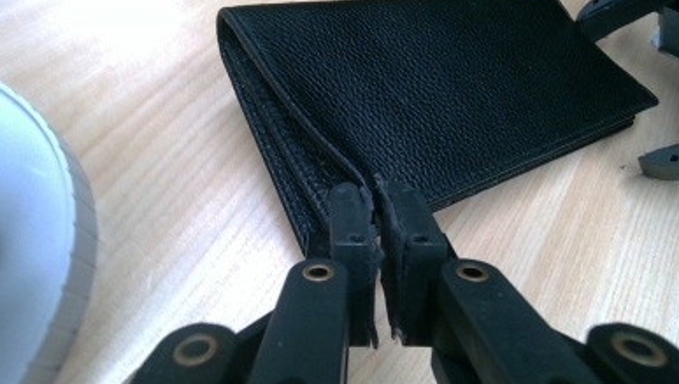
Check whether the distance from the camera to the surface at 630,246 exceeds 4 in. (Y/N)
Y
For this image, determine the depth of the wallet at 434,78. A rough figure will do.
6 in
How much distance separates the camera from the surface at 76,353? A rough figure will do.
4 in
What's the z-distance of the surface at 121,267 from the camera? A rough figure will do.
5 in
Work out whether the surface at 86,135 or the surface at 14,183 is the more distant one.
the surface at 86,135
